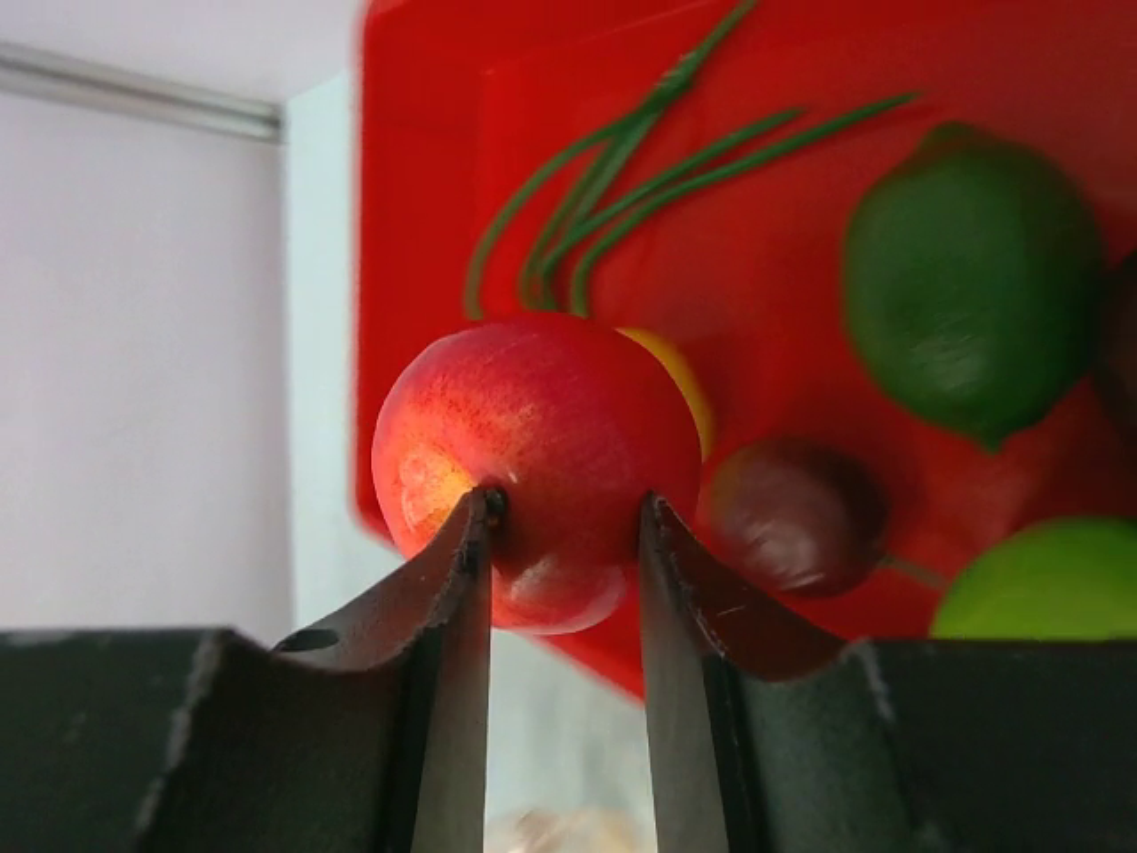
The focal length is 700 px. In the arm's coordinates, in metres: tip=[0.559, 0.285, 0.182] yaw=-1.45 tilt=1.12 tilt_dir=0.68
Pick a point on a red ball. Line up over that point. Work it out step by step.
Red ball: at (535, 446)
Going straight down, the gripper lands at: (570, 502)
Error right in the image ≈ -0.002 m
Error up in the image ≈ 0.012 m
Image right, in the arm's axes = (cos(yaw), sin(yaw)) = (cos(-1.45), sin(-1.45)) = (0.121, -0.993)
Image up, in the arm's axes = (-sin(yaw), cos(yaw)) = (0.993, 0.121)
Move = error right * image right + error up * image up = -0.002 * (0.121, -0.993) + 0.012 * (0.993, 0.121) = (0.012, 0.003) m
Goal = tip + move = (0.559, 0.285) + (0.012, 0.003) = (0.571, 0.288) m
Distance to move = sqrt(0.012^2 + 0.003^2) = 0.012 m
Already lined up (within 0.02 m)? 0.012 < 0.02, so yes
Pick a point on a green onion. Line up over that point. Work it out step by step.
Green onion: at (667, 194)
Going straight down, the gripper lands at: (570, 502)
Error right in the image ≈ -0.101 m (measured in the arm's xy plane; from this camera angle, the point appears right of the landing spot)
Error up in the image ≈ 0.119 m
Image right, in the arm's axes = (cos(yaw), sin(yaw)) = (cos(-1.45), sin(-1.45)) = (0.121, -0.993)
Image up, in the arm's axes = (-sin(yaw), cos(yaw)) = (0.993, 0.121)
Move = error right * image right + error up * image up = -0.101 * (0.121, -0.993) + 0.119 * (0.993, 0.121) = (0.106, 0.115) m
Goal = tip + move = (0.559, 0.285) + (0.106, 0.115) = (0.665, 0.400) m
Distance to move = sqrt(0.106^2 + 0.115^2) = 0.156 m
Already lined up (within 0.02 m)? 0.156 >= 0.02, so no
